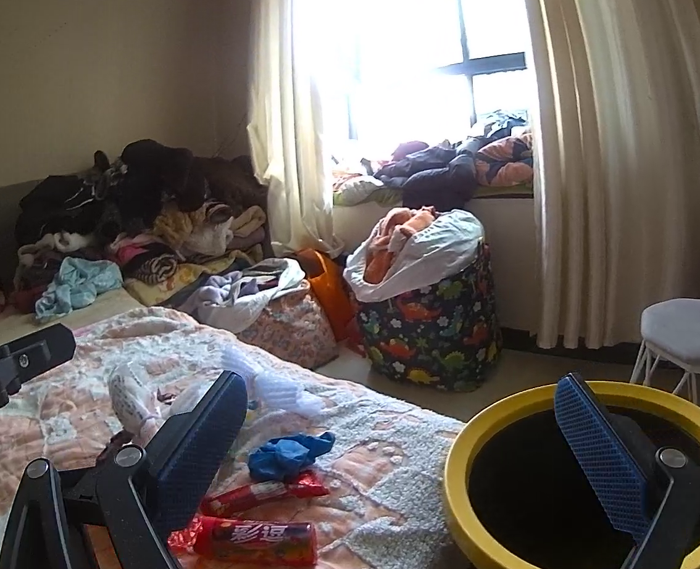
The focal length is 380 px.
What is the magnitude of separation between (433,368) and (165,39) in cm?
287.6

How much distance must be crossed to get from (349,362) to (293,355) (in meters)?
0.252

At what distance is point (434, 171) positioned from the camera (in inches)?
58.42

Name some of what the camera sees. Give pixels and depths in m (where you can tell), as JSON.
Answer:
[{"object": "yellow-rimmed bin", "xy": [584, 492]}, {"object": "tube", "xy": [255, 541], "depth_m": 0.219}]

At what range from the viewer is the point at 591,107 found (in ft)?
3.062

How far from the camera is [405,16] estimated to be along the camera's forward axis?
2.122 meters

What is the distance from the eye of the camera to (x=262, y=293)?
1.491 m

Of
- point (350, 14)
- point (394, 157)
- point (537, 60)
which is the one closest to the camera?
point (537, 60)

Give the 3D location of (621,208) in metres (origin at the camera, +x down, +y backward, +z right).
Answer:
(-0.247, -0.984, 0.875)

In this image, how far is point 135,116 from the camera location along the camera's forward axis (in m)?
2.133

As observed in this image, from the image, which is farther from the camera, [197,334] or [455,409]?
[455,409]

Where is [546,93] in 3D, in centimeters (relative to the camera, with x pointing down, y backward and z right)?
(-62.9, -100.3, 62.5)

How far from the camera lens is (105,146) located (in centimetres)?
200.1

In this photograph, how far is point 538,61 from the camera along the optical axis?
3.223 feet

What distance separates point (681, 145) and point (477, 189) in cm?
82.8

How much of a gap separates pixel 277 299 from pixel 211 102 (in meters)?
1.931

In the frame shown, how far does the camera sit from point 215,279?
1.570 metres

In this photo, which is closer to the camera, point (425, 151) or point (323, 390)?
point (323, 390)
